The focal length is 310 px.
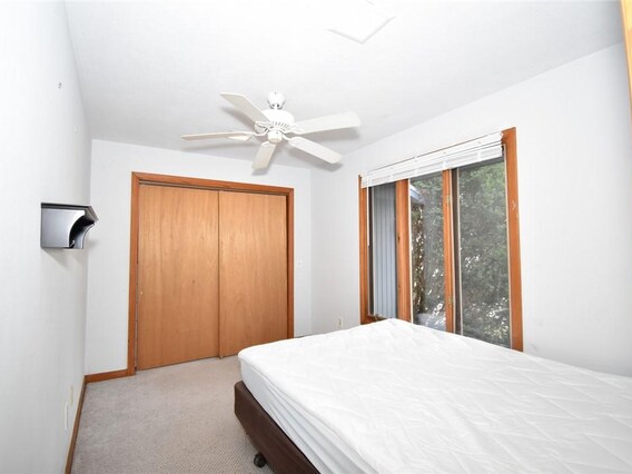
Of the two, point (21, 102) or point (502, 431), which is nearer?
point (21, 102)

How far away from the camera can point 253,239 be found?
390 cm

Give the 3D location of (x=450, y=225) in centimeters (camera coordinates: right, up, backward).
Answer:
(113, 10, -264)

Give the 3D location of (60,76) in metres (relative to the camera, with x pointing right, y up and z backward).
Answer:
(-1.18, 0.74, -1.36)

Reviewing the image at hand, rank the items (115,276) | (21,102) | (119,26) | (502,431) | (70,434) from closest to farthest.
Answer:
1. (21,102)
2. (502,431)
3. (119,26)
4. (70,434)
5. (115,276)

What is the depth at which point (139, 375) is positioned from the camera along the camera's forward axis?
3.07 meters

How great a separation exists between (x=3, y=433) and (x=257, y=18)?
1.79 metres

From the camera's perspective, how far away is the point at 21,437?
0.82 meters

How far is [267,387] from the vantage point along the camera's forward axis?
1.65 meters

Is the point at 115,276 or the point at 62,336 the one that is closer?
the point at 62,336

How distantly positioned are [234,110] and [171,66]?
2.06 ft

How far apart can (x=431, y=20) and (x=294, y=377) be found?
1962 mm

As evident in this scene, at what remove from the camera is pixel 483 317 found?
242 cm

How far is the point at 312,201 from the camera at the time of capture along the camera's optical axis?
14.2 feet

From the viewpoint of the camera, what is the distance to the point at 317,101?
7.66 ft

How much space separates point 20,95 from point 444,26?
5.98 feet

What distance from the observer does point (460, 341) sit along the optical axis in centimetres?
214

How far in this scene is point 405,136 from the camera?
297 cm

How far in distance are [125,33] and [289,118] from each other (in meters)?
0.96

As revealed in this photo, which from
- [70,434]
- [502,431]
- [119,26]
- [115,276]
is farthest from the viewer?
[115,276]

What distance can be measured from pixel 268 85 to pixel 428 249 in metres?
1.96

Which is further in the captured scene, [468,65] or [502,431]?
[468,65]

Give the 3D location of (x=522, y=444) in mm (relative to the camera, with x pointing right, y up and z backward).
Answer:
(708, -715, -1079)
